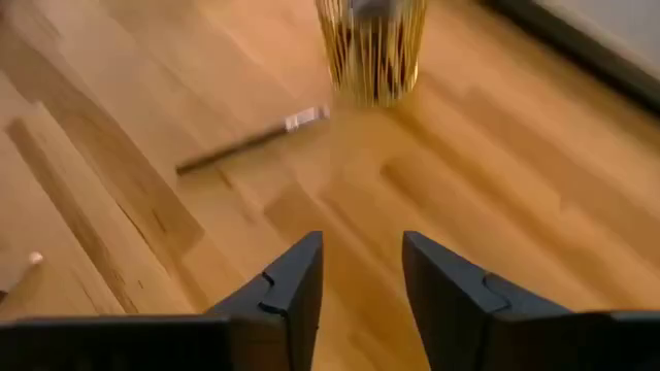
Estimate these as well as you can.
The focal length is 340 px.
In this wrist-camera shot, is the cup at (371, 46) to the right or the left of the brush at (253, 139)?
right
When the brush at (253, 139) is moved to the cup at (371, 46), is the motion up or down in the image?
up
